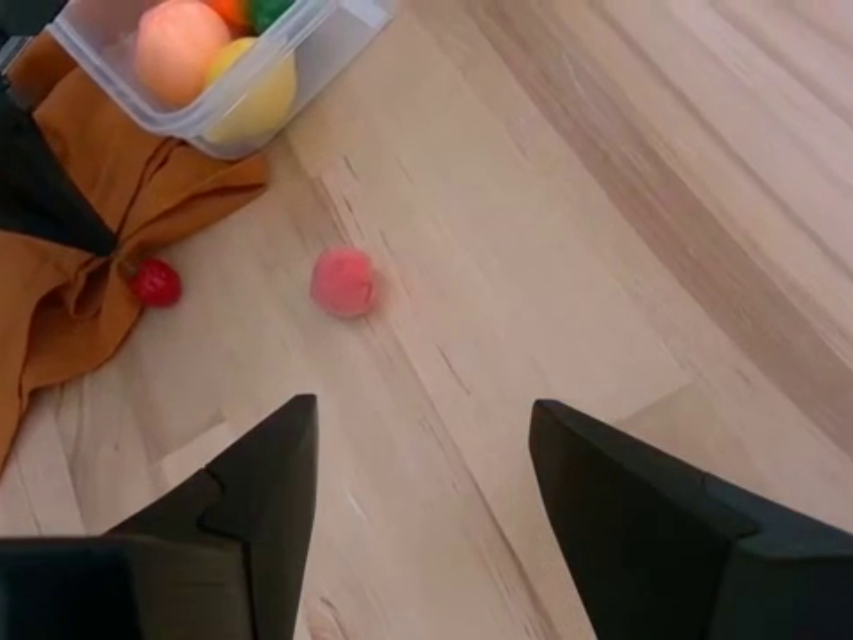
Suppose someone pokes the orange ball at pixel x=182, y=48 so it slides left in the picture; does it go away from the centre or toward the centre of the frame?
=> away from the centre
If a hook dragged the orange ball at pixel x=182, y=48 horizontally until it reached the nearer side edge of the picture, would it move left or right?
=> left
Viewing the camera frame through a mirror by mistake, on which side of the gripper would the yellow lemon at pixel x=249, y=86 seem to be, left or right?
=> right
